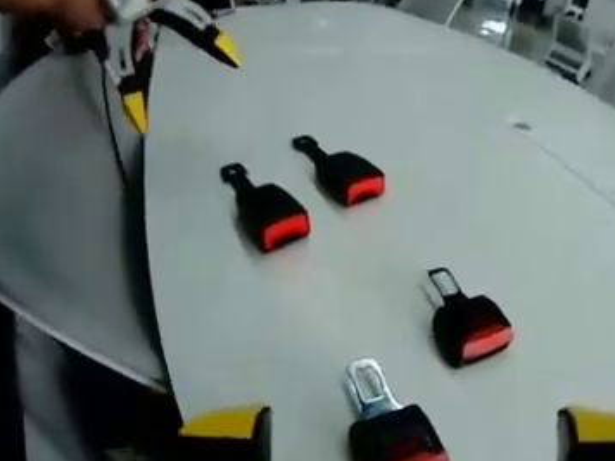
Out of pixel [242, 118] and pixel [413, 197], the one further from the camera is pixel [242, 118].
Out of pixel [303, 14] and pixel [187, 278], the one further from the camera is pixel [303, 14].
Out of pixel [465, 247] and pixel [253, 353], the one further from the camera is pixel [465, 247].
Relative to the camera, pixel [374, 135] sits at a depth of 0.498 m.
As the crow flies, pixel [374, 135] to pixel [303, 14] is 1.165 m.
